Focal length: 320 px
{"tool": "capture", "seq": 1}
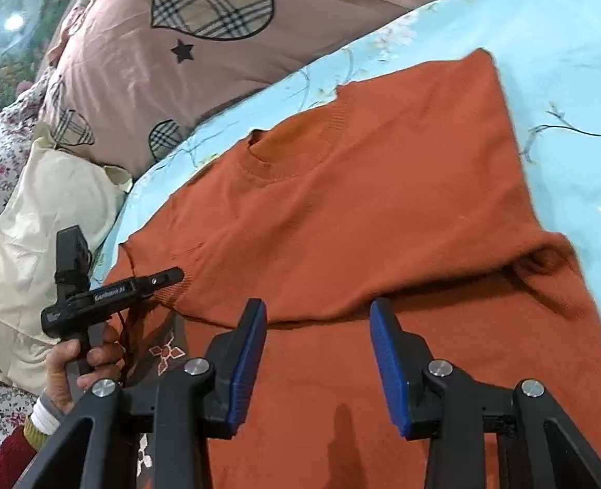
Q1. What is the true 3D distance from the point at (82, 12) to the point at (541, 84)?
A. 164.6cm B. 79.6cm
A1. B.

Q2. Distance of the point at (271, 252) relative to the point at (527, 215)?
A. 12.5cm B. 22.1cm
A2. B.

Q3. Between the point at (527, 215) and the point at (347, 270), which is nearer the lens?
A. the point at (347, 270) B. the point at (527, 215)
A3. B.

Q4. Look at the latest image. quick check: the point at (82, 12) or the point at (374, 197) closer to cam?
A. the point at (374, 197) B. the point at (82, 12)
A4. A.

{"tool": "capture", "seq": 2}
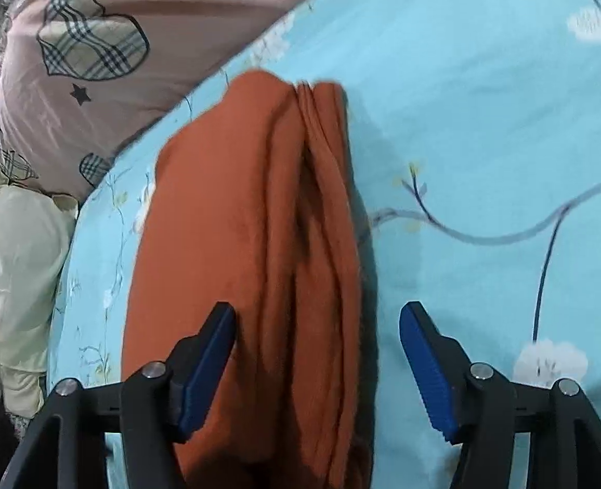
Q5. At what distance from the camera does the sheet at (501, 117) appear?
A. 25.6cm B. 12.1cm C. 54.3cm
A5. B.

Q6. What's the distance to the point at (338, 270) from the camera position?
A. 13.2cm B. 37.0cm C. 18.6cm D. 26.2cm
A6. A.

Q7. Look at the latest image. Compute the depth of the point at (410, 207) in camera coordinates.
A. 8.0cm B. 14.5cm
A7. B.

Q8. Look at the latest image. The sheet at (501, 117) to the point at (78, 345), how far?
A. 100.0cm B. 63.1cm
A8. B.

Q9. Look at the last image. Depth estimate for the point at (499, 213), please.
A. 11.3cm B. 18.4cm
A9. A.

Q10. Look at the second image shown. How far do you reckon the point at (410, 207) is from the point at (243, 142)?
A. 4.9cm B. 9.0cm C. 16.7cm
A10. B.

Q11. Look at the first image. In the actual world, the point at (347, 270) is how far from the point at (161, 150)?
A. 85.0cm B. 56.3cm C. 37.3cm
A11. B.

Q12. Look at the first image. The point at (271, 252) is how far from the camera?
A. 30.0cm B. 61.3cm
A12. A.

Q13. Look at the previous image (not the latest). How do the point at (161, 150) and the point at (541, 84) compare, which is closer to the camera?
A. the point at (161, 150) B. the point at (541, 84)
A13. B.

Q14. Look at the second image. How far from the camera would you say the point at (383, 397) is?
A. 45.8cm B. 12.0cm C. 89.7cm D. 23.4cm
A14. B.

